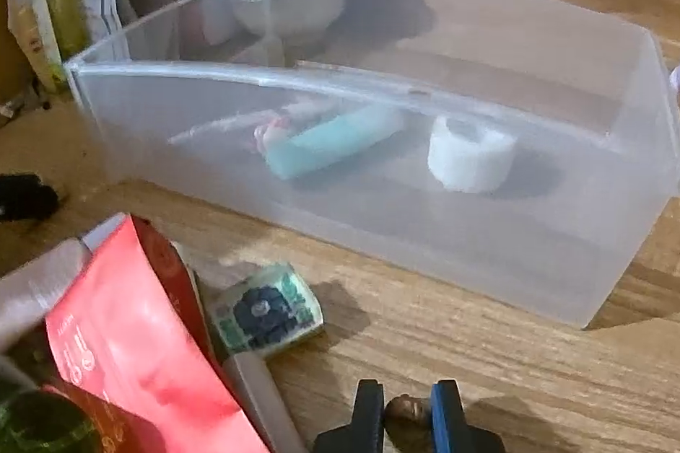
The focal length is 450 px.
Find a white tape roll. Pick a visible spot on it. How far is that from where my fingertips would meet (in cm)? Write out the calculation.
Where the fingertips would meet: at (404, 409), depth ≈ 12.9 cm
White tape roll: at (471, 156), depth ≈ 11.8 cm
Forward = object depth − fingertip depth = 11.8 − 12.9 = -1.1 cm
Right of the fingertips ≈ 1.8 cm
Down from the fingertips ≈ -7.2 cm
Distance = √(forward² + right² + down²) = √((-1.1)² + 1.8² + (-7.2)²) = 7.5 cm
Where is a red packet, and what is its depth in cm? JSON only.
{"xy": [126, 332], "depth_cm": 11.4}
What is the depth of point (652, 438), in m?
0.13
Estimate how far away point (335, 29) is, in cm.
26.0
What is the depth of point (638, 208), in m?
0.11
